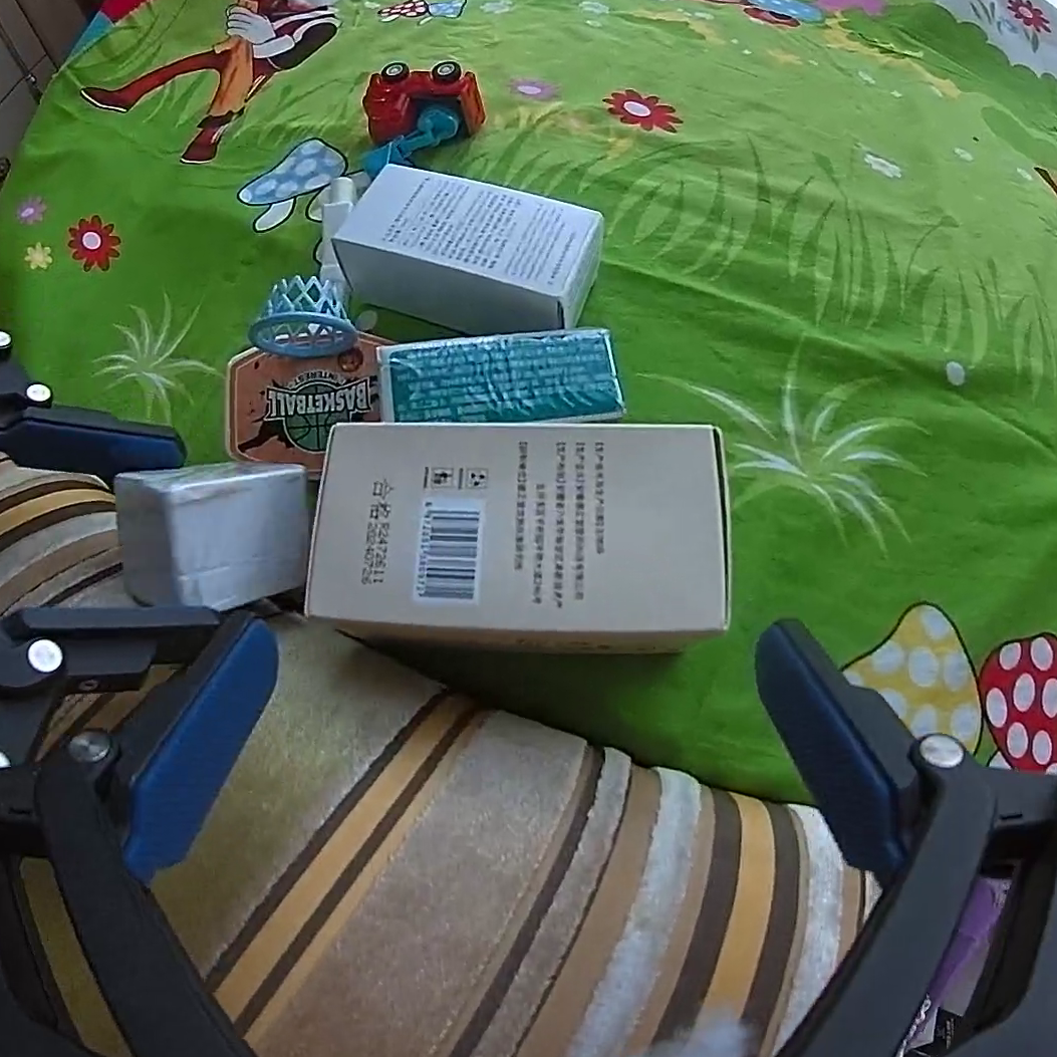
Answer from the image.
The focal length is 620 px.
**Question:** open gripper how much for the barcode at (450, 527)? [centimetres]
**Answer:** 1.4 cm.

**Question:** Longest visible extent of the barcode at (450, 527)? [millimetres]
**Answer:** 23 mm.

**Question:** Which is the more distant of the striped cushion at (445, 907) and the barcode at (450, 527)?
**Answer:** The barcode.

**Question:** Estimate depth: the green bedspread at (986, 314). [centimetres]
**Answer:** 21.0 cm.

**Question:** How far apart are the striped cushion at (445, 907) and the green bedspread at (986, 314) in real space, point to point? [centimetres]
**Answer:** 28.8 cm.

